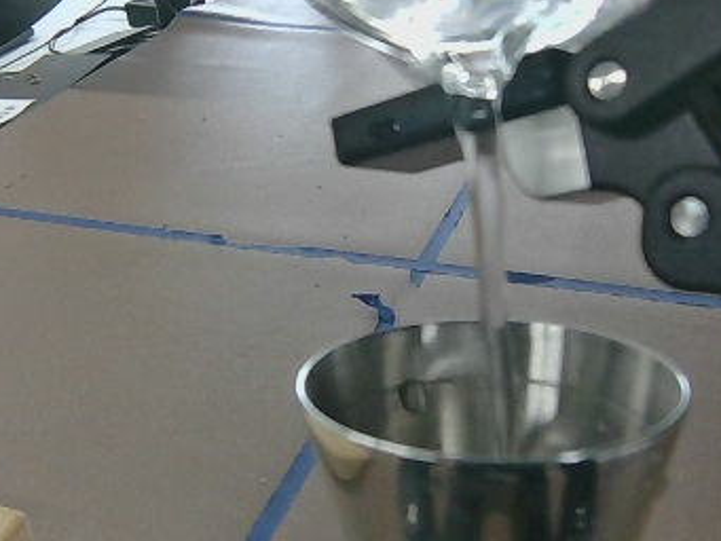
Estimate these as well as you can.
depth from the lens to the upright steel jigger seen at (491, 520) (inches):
6.1
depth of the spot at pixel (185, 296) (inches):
22.3
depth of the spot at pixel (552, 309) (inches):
20.5
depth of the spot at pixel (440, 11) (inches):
6.2
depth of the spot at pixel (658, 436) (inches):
6.3
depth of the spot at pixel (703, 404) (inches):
17.5
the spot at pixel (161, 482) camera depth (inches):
17.3
